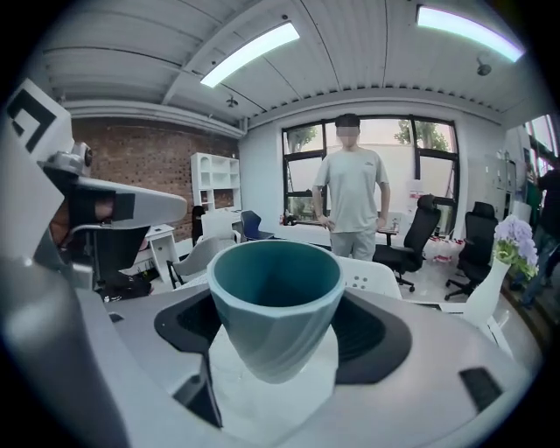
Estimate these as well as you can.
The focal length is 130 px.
> Say whether the point at column 283, row 108 is located less than 20 feet from the camera that shot this. Yes or no?
yes
> Camera-to-point at column 327, row 171 range? Round it.
3 feet
> What's the depth to the point at column 391, row 255? Round it.
4 feet
